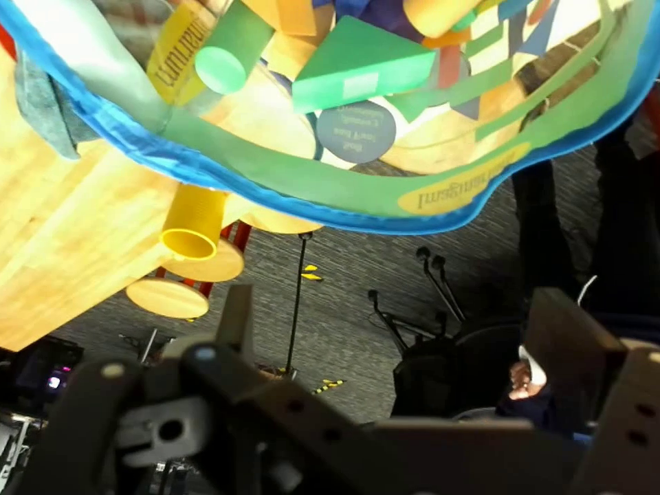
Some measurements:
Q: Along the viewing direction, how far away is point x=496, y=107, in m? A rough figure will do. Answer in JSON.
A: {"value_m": 0.34}
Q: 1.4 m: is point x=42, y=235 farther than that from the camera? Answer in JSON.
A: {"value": false}
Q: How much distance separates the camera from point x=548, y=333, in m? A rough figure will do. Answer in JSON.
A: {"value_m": 0.15}
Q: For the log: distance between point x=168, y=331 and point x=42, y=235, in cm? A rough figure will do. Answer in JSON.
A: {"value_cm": 388}
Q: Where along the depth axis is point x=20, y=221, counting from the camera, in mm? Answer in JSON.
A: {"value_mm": 1009}
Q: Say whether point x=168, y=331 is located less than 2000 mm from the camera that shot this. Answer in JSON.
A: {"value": false}
